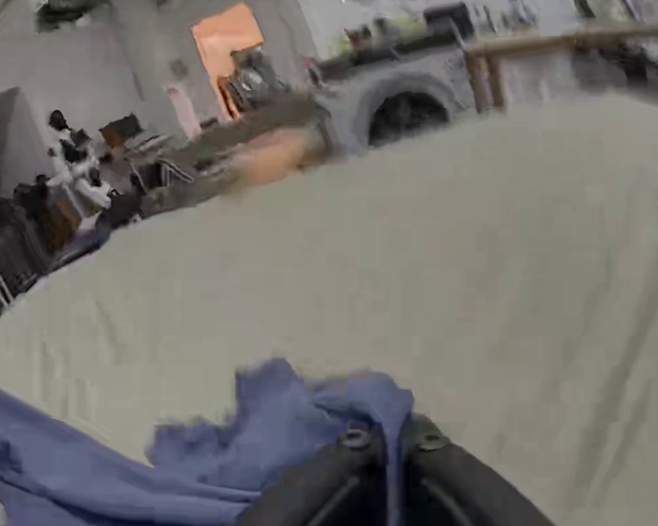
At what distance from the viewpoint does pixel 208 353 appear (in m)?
0.478

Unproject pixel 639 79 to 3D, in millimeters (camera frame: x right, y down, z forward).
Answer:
(3172, -1946, 2737)

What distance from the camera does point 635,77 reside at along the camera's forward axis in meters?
2.766

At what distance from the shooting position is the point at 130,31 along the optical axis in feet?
17.035

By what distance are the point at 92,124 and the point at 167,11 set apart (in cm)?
257.8

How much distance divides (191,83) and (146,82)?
2.978 feet

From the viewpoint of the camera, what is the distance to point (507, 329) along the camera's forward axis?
0.334m

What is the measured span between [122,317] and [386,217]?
0.519 meters

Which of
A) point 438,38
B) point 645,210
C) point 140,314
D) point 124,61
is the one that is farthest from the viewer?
point 124,61

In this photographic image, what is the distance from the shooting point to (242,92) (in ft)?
5.727

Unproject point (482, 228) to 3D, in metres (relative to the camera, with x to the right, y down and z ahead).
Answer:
(0.209, -0.047, 0.490)

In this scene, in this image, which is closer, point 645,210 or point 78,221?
point 645,210

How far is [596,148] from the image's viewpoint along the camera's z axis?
1.846 feet

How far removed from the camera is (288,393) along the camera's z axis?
0.361 metres

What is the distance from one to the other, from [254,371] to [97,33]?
725.0 centimetres

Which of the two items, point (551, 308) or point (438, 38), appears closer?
point (551, 308)

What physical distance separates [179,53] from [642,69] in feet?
23.240

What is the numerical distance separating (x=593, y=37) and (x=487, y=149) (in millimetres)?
1091

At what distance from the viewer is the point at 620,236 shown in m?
0.358

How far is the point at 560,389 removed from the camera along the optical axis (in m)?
0.257

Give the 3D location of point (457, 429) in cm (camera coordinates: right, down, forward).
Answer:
(9.9, 13.5, 27.4)

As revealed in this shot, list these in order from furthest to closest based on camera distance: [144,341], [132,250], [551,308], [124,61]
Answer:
[124,61] → [132,250] → [144,341] → [551,308]

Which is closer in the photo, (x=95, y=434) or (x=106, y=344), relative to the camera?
(x=95, y=434)
